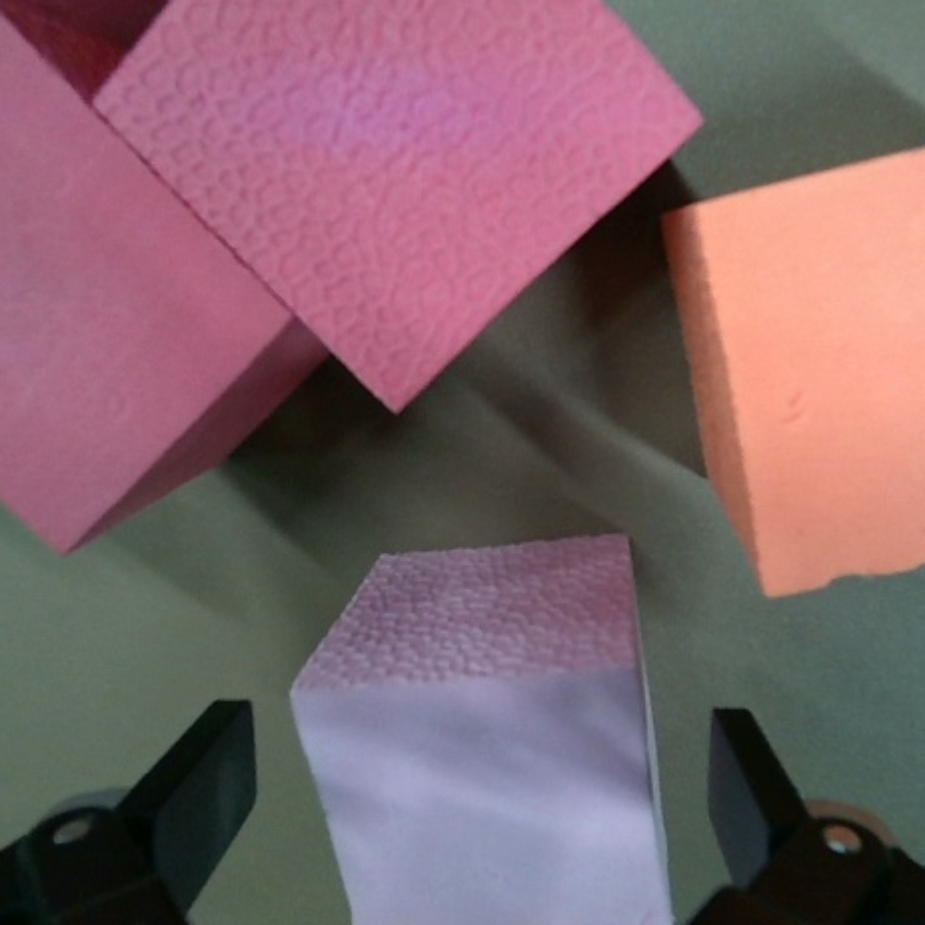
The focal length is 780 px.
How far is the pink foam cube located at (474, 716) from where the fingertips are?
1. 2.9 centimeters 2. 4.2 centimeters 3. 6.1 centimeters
2
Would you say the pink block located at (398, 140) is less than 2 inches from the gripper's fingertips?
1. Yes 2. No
2
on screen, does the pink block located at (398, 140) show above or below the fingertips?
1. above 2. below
1
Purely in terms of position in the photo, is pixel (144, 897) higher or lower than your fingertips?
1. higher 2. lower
2
